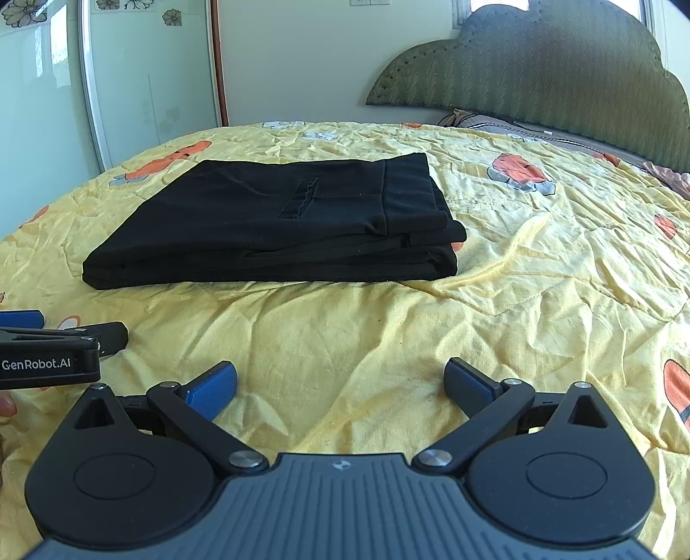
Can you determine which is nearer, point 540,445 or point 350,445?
point 540,445

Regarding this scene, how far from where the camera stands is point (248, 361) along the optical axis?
0.15 m

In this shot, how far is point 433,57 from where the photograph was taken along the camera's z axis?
3.455 feet

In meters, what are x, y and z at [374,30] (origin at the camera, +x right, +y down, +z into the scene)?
(0.146, -1.107, 1.053)

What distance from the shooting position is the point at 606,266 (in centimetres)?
20.2

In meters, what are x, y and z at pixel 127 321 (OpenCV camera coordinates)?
(-0.136, 0.021, 0.173)

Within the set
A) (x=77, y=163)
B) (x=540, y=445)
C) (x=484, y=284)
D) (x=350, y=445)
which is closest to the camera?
(x=540, y=445)

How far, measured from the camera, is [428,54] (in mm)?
1049

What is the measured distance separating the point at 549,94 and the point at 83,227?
63.13 inches

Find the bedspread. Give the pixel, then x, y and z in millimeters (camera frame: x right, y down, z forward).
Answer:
(538, 275), at (142, -9, 200)

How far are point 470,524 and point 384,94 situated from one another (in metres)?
1.46

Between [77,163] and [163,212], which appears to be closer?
[163,212]

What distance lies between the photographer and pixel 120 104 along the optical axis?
0.78 metres

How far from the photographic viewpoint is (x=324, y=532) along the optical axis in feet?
0.13

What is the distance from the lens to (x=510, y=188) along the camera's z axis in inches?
12.76

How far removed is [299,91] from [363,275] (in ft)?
4.70

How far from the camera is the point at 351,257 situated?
0.660ft

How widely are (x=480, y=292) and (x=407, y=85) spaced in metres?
1.31

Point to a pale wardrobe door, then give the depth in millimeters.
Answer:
[142, 77], 833 millimeters
